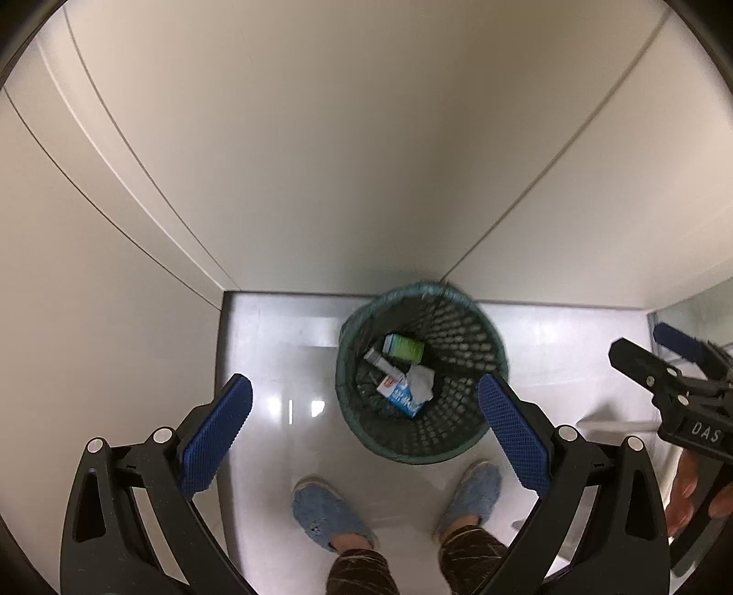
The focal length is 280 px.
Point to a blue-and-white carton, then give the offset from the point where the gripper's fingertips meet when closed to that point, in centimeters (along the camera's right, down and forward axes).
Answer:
[401,396], offset (8.5, 17.8, 47.3)

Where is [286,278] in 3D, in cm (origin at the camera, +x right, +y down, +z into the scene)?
(-13.9, -4.3, 49.7)

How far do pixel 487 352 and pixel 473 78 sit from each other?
433mm

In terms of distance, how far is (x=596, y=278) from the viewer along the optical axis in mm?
445

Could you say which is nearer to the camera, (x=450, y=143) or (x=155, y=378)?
(x=450, y=143)

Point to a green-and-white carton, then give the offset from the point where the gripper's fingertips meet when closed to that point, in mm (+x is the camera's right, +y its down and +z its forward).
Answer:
[403,347], offset (91, 68, 499)

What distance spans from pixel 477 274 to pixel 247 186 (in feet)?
1.260

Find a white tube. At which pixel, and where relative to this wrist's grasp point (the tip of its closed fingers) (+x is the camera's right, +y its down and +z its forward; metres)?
[378, 359], offset (0.034, 0.096, 0.495)

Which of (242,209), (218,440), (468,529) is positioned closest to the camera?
(218,440)

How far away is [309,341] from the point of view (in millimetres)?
658

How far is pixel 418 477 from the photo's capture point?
59.0cm

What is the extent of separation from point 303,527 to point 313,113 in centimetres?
74.8

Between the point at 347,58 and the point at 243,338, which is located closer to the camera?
the point at 347,58

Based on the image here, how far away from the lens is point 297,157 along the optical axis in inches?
8.56

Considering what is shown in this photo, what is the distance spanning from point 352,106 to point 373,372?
553 mm

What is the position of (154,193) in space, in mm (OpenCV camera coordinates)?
(-234, -121, 235)

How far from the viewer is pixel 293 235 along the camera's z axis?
13.85 inches

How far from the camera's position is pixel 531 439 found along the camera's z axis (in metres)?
0.067

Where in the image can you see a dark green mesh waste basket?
(463, 430)

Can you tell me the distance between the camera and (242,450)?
56.7cm

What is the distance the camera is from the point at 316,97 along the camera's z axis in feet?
0.513
